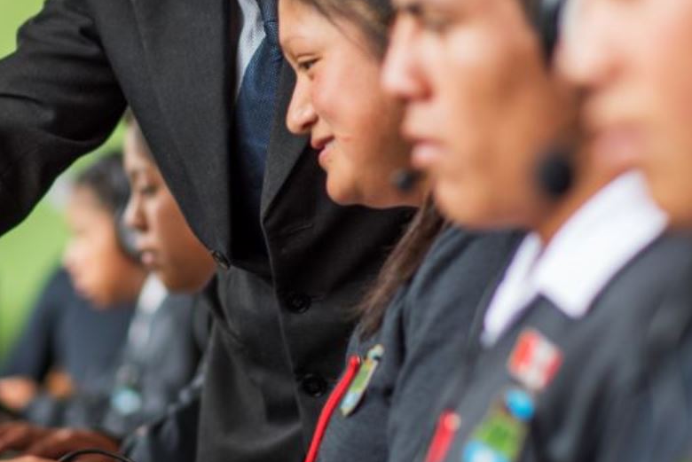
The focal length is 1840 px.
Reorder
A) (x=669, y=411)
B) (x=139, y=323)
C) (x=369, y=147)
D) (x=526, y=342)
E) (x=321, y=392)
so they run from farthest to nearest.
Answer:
(x=139, y=323) → (x=321, y=392) → (x=369, y=147) → (x=526, y=342) → (x=669, y=411)

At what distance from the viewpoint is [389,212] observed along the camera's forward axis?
75.5 inches

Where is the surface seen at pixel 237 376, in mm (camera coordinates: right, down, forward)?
(-130, 173, 2204)

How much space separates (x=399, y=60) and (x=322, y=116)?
44 centimetres

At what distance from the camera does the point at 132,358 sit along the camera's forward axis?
4.05m

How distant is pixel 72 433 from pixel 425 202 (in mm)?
836

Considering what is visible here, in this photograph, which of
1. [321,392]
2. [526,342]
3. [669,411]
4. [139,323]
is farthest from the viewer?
[139,323]

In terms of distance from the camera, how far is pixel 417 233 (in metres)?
1.59

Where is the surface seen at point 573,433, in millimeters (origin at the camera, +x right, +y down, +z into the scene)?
(125, 111, 1031)

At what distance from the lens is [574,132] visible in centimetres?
120

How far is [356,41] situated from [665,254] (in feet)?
2.02

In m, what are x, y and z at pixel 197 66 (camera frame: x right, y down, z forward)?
(-0.17, -0.18, 2.05)

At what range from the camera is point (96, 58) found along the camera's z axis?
2226 mm

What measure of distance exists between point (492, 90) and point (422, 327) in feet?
0.96

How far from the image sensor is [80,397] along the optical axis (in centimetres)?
375

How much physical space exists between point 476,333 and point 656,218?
0.25 m

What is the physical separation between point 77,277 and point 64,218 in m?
0.43

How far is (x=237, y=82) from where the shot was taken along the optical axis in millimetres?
2069

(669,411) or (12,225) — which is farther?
(12,225)

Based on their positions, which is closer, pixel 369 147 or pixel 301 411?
pixel 369 147

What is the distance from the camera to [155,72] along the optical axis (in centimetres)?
209

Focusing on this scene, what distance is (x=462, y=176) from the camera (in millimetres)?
1178
